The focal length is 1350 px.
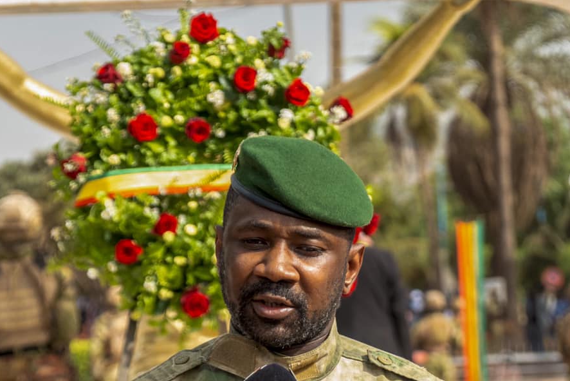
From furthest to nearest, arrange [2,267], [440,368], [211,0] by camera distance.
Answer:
[440,368] > [2,267] > [211,0]

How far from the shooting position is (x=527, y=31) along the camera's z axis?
34526 millimetres

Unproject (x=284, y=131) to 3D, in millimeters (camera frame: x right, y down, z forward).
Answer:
(-4, -213, 4948)

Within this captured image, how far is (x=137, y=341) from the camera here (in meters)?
5.15

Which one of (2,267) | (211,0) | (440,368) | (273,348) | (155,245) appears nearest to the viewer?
(273,348)

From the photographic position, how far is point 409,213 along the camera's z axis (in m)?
46.9

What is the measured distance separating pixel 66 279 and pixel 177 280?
203 inches

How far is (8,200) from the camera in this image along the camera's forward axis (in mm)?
9466

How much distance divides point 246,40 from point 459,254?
12964 millimetres

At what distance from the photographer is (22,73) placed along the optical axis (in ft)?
19.2

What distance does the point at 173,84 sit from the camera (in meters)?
5.04

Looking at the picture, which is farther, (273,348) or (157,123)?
(157,123)

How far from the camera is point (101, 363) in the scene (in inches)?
482

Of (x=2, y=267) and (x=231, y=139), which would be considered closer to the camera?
(x=231, y=139)

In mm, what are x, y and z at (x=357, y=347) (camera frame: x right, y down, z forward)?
(127, 276, 2358)

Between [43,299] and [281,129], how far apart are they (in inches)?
195

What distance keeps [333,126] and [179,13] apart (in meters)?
0.76

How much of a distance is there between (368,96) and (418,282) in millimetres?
41642

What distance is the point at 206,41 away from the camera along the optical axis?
16.6 feet

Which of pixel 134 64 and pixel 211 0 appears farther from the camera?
pixel 211 0

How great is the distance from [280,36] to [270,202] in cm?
310

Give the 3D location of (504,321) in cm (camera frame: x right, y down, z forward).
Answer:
(584, 349, 3603)

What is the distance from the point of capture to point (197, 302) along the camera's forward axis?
15.5 feet
